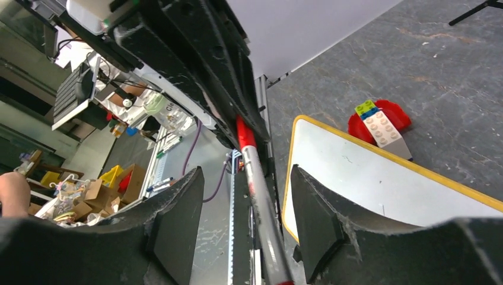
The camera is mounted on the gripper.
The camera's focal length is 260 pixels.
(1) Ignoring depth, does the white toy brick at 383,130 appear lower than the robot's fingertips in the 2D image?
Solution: No.
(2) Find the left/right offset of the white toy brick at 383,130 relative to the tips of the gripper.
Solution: It's 19.9 cm right.
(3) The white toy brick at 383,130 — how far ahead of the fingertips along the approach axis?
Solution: Approximately 17.3 cm.
